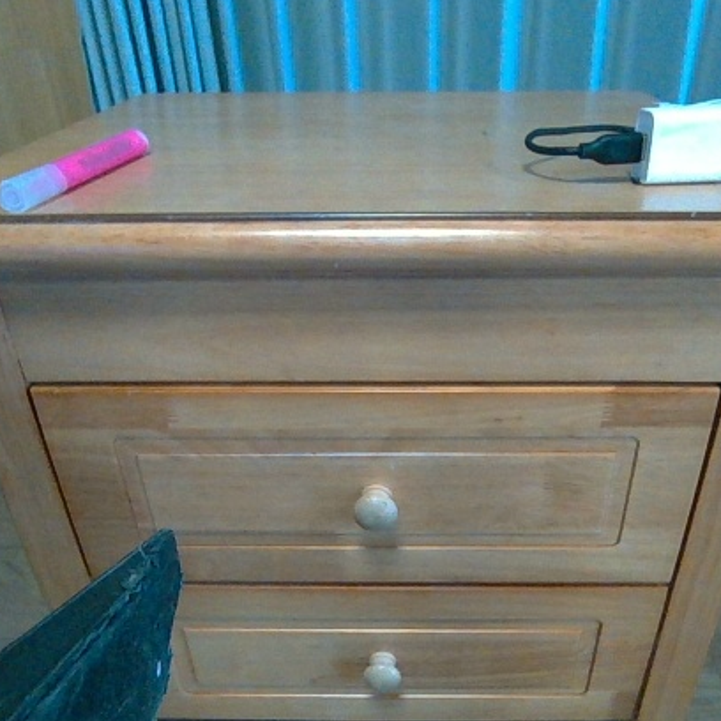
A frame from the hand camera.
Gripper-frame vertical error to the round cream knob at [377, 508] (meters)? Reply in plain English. The TCP, moving up or down in the gripper frame to center on the round cream knob at [377, 508], needs to go 0.187 meters down.
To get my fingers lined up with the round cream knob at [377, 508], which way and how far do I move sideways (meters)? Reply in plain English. The lateral shift required before the jaws line up with the round cream knob at [377, 508] is 0.021 meters left.
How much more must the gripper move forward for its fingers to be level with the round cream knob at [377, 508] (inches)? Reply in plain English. Projected onto the approach axis, the distance from the fingertips to the round cream knob at [377, 508] comes to 9.3 inches.
